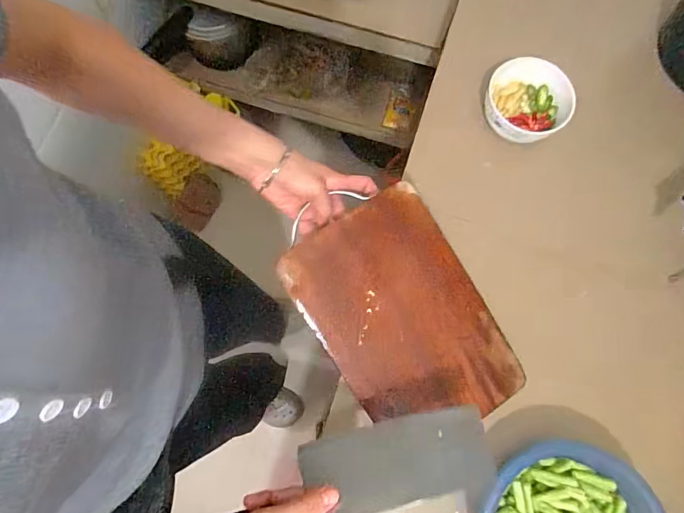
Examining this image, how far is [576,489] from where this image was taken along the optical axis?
43.7cm

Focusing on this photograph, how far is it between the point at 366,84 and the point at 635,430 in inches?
36.43

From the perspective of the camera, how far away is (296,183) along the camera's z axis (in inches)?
17.37

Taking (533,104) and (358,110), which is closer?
(533,104)

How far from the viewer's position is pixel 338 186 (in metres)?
0.47

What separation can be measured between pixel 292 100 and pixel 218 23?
0.25 m

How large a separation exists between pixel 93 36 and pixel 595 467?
0.63 metres

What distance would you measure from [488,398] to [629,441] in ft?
0.87

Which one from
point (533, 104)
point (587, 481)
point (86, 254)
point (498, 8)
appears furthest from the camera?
point (498, 8)

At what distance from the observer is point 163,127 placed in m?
0.41

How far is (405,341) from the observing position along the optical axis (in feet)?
1.52

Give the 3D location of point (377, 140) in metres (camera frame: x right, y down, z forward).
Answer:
(0.099, -0.323, 1.167)

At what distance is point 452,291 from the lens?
471 mm

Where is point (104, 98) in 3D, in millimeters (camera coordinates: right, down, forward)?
(-212, -142, 376)

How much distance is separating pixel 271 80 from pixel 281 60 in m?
0.06

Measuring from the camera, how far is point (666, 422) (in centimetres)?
56.0

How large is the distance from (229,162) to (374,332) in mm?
238

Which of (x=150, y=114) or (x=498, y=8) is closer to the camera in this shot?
(x=150, y=114)

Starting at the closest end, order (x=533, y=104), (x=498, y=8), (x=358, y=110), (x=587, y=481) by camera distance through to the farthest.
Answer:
(x=587, y=481) → (x=533, y=104) → (x=498, y=8) → (x=358, y=110)

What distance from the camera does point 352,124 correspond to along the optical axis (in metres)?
1.16

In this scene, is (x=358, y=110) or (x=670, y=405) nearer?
(x=670, y=405)

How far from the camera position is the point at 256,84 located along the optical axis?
1.14m

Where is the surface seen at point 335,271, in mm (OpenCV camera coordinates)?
(-7, 16, 453)
